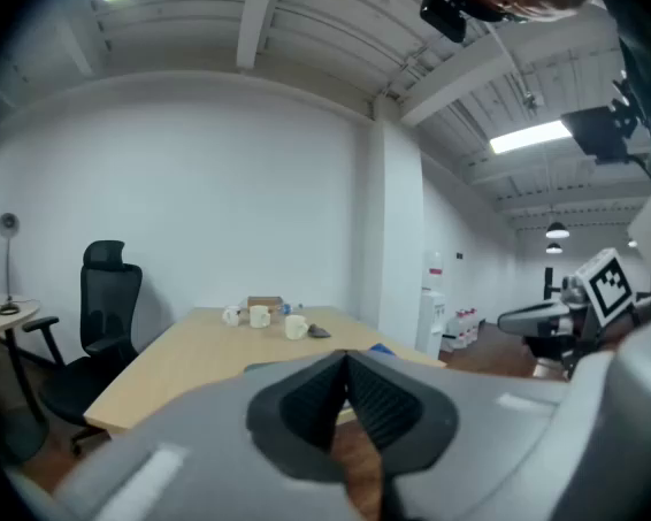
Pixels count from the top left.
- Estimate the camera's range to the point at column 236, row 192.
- 108 centimetres
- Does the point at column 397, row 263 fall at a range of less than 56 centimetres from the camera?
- no
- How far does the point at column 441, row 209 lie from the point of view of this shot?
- 209 centimetres
